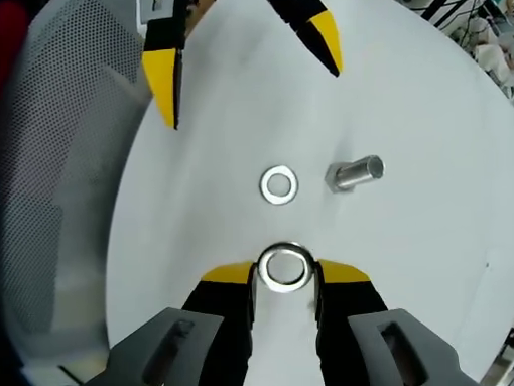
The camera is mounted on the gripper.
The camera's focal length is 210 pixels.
Find the true width of the washer at (281,169).
[A] 0.7 in
[B] 2.6 in
[C] 1.4 in
-> [C] 1.4 in
What's the depth of the washer at (281,169) in this frame?
[A] 15.0 in
[B] 7.9 in
[C] 4.1 in
-> [B] 7.9 in
